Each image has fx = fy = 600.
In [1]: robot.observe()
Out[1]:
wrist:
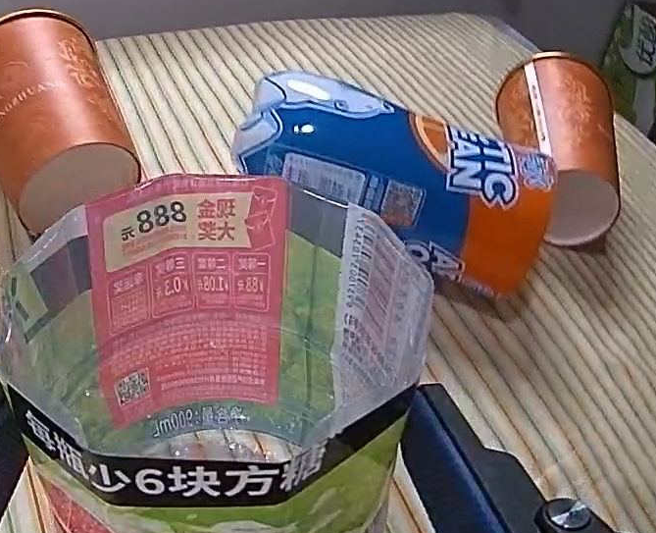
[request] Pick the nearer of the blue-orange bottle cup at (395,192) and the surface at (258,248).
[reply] surface at (258,248)
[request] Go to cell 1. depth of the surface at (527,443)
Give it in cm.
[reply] 21
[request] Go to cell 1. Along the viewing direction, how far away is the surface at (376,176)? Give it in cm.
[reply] 22
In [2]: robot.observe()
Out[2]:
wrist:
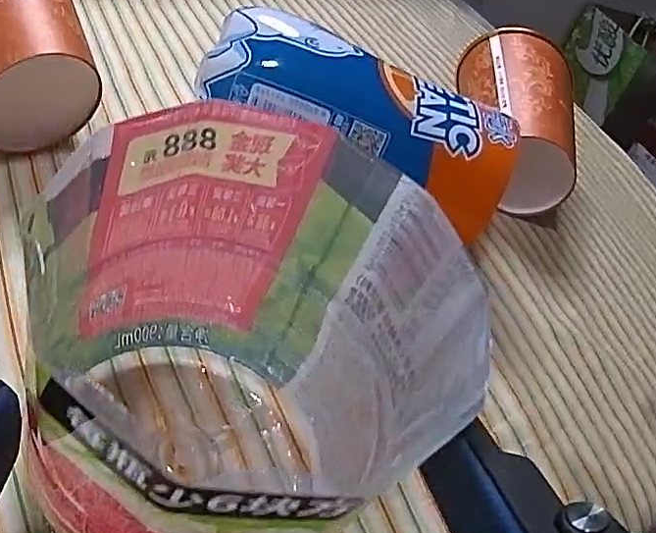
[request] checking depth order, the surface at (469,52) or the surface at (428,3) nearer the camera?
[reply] surface at (469,52)
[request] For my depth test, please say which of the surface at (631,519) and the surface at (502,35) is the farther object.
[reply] surface at (502,35)
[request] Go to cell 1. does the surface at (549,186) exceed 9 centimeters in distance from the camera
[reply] Yes
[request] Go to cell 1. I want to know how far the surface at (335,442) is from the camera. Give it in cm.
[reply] 8
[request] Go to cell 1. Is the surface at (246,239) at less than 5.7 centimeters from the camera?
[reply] No
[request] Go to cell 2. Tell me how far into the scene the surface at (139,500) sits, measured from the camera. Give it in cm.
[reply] 8
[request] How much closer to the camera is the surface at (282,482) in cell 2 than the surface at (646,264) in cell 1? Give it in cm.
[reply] 23
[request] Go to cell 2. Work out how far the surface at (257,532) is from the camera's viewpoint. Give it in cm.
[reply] 8
